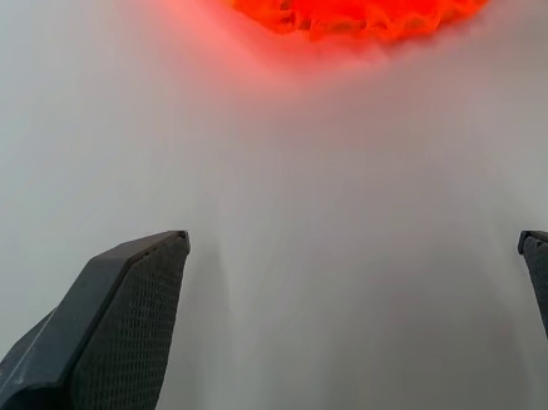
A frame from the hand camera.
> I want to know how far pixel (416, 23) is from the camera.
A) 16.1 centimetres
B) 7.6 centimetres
A)
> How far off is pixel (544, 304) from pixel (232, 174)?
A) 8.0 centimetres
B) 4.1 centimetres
A)
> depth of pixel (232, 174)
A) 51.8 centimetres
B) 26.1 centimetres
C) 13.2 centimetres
C)
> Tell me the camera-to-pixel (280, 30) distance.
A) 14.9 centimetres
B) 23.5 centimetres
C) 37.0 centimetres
A)
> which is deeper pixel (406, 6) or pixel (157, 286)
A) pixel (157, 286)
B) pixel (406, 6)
B)
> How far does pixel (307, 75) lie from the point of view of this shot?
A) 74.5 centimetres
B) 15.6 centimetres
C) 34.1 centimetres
B)
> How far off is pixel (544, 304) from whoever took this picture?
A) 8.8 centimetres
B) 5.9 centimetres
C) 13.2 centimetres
A)
